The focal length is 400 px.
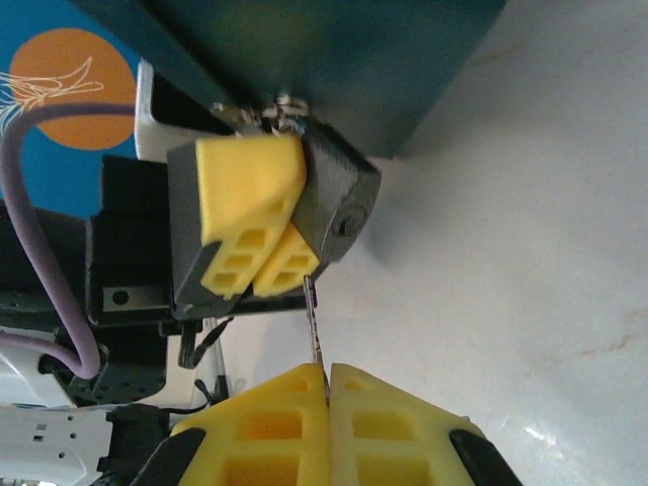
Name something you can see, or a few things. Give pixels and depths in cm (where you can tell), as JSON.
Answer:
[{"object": "starry-night tin", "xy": [303, 61], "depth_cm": 10.4}, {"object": "key", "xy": [312, 322]}, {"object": "padlock", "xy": [275, 107], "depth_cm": 12.3}]

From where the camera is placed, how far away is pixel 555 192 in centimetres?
12.5

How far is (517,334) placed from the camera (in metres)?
0.13

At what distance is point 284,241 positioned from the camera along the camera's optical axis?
134 mm

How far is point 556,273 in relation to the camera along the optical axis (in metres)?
0.12

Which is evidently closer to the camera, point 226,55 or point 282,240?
point 226,55

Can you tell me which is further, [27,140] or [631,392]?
[27,140]

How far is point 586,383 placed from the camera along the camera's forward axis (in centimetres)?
11.0

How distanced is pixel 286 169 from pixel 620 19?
0.10 m

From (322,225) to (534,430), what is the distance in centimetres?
9.2

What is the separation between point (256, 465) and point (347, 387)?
0.03 m

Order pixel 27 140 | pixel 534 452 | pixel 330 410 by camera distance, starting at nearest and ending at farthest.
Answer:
pixel 330 410 < pixel 534 452 < pixel 27 140

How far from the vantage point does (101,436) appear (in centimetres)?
40.3

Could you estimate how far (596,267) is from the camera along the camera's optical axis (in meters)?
0.11

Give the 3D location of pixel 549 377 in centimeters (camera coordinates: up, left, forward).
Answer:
(-4.1, -6.9, 12.0)

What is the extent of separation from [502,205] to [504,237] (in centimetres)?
1.2

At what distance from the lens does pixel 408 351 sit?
0.18 metres

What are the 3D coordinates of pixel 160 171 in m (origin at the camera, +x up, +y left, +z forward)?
(0.031, 0.069, 0.170)
